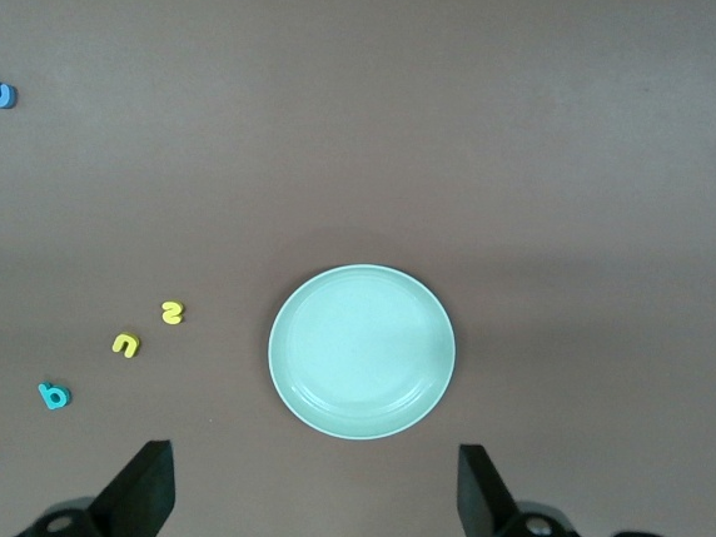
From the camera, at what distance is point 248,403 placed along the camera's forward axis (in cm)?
54.5

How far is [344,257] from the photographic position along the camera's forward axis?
1.683ft

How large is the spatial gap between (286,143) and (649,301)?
1.396 ft

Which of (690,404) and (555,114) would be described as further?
(690,404)

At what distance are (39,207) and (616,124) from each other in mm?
596

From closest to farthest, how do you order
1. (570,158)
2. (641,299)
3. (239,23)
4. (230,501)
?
(239,23)
(570,158)
(641,299)
(230,501)

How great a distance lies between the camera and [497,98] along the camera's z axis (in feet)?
1.590

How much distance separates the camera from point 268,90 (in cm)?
47.7

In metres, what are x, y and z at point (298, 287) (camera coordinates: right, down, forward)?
(-0.064, 0.020, 0.518)

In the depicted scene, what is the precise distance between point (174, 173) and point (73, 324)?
0.203 m

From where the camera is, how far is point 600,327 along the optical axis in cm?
53.5

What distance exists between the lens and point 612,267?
1.714 ft

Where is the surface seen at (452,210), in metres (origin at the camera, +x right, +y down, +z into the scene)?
(0.098, -0.060, 0.506)

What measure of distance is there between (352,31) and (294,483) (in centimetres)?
49.8

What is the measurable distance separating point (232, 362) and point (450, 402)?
0.819 feet

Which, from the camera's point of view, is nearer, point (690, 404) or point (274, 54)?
point (274, 54)

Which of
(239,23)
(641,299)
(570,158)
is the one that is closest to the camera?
(239,23)

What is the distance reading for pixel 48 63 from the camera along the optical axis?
0.466m

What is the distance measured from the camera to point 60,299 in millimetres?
513

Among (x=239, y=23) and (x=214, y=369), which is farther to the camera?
(x=214, y=369)

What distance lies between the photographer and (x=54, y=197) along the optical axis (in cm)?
49.1

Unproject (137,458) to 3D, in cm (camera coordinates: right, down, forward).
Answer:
(-6.2, 5.4, 13.3)

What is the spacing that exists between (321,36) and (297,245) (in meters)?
0.205
